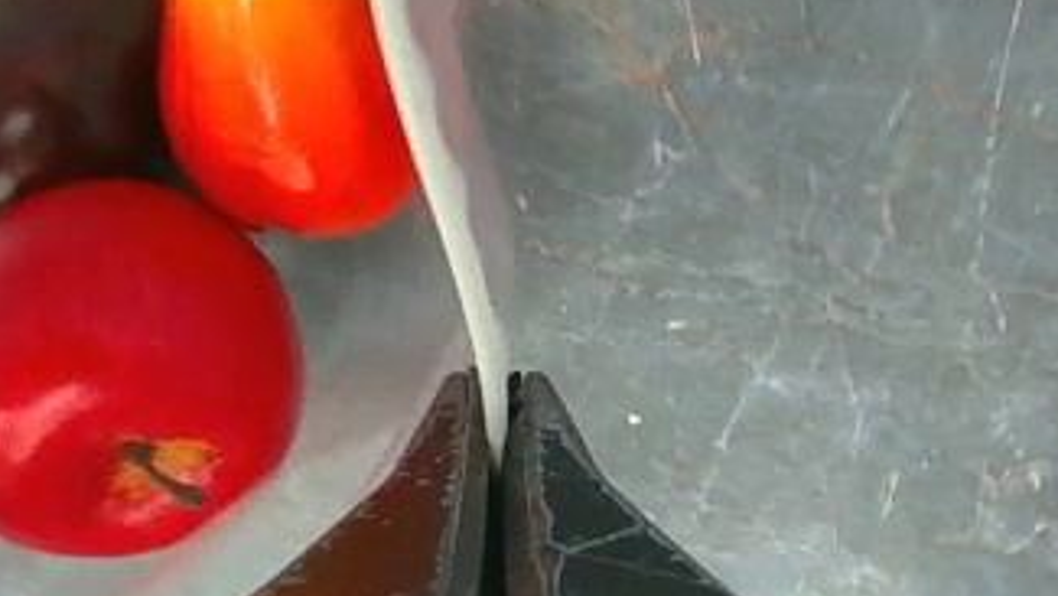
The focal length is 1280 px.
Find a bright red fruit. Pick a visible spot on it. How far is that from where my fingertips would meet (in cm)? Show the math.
Where the fingertips would meet: at (498, 389), depth ~ 14.9 cm
Bright red fruit: at (112, 356), depth ~ 23.7 cm
Forward = object depth - fingertip depth = 23.7 - 14.9 = 8.8 cm
Right of the fingertips ~ -7.3 cm
Down from the fingertips ~ 0.4 cm
Total distance = sqrt(forward**2 + right**2 + down**2) = sqrt(8.8**2 + (-7.3)**2 + 0.4**2) = 11.4 cm
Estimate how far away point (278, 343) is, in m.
0.266
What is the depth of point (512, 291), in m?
0.332
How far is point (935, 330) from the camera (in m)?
0.303
